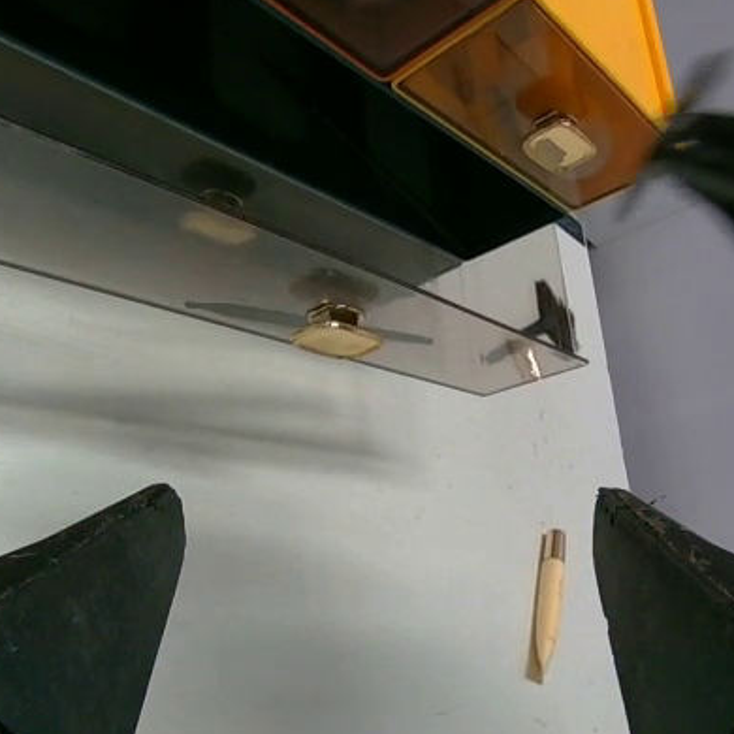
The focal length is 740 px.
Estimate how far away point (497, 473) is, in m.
0.603
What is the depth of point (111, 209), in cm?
22.4
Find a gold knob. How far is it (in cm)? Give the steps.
Pixel: (558, 145)
Endpoints: (540, 165), (579, 126)
Size in pixels = √((579 − 540)² + (165 − 126)²) = 55 px
Actual size ≈ 2.7 cm
Depth = focal length × actual size / size in pixels = 740 × 2.7 / 55 = 36.3 cm
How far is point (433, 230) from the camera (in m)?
0.455
